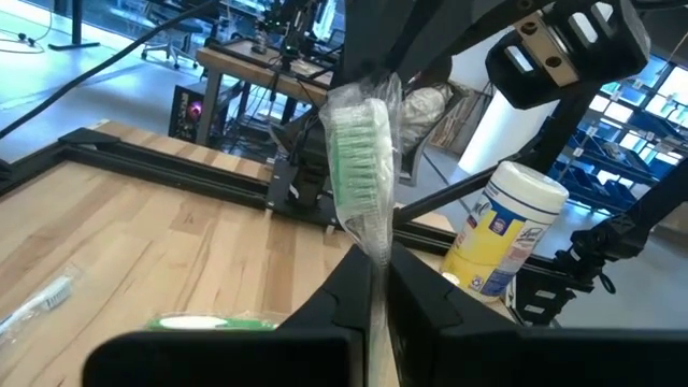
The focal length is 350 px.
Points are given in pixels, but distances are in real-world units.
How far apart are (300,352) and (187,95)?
2.574m

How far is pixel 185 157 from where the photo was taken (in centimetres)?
65.1

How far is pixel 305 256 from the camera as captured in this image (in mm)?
515

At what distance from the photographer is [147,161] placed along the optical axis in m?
0.573

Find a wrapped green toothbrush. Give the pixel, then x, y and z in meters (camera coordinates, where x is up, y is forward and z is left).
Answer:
(360, 177), at (0.005, 0.094, -0.004)

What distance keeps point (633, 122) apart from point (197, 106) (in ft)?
16.598

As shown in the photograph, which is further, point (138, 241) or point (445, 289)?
point (138, 241)

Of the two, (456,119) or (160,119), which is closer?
(160,119)

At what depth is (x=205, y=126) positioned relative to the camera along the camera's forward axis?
185.5 cm

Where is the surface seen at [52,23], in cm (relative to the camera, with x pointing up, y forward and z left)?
(185.9, 368.7, 314.5)

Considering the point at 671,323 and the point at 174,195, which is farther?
the point at 671,323

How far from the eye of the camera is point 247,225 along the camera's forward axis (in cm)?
53.5

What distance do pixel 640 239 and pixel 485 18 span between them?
730 millimetres

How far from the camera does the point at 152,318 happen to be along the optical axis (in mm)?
338

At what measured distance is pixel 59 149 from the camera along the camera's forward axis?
503 millimetres

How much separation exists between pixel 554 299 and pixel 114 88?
371.6cm

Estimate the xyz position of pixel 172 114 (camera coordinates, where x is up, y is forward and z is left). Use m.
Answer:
(0.559, 2.350, 1.179)

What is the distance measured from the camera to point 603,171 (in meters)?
4.503
